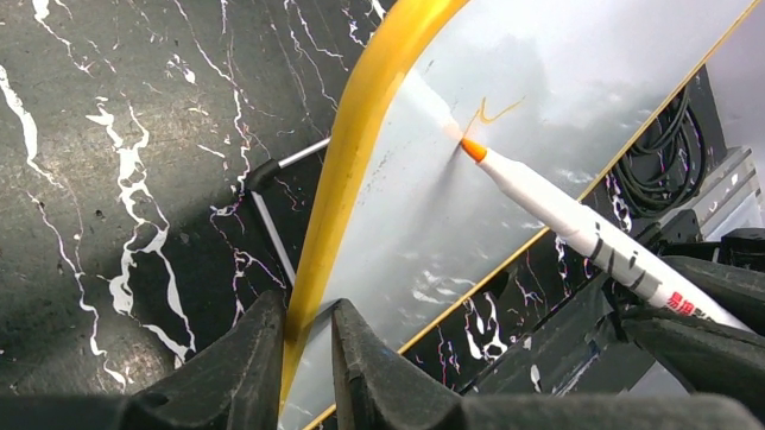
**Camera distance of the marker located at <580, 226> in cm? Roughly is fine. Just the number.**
12

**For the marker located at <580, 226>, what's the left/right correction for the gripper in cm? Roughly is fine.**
7 right

